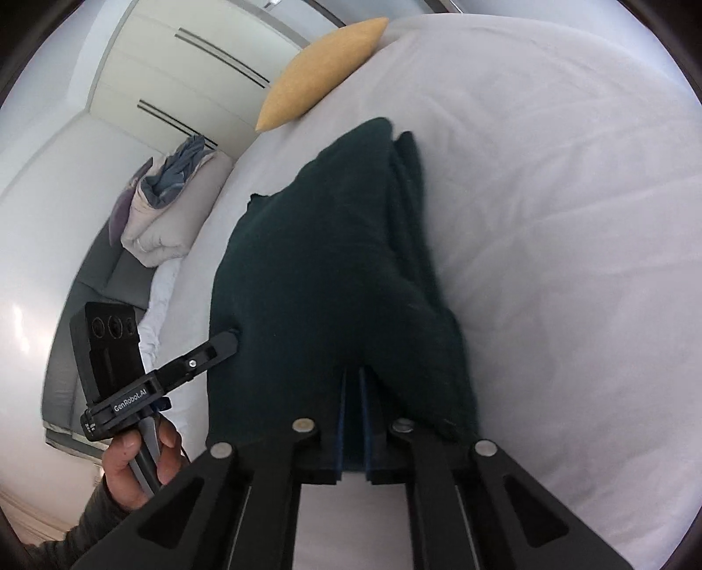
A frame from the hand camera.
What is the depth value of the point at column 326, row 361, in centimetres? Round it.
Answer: That's 13cm.
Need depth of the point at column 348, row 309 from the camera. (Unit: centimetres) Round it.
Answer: It's roughly 13cm from the lens.
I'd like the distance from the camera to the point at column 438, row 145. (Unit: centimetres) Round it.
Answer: Around 16cm.
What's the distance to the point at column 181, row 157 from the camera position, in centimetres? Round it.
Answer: It's about 101cm away.
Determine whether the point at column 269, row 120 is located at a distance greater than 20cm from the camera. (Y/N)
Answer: Y
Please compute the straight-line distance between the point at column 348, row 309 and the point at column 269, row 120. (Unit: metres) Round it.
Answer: Roughly 0.61m in a straight line.
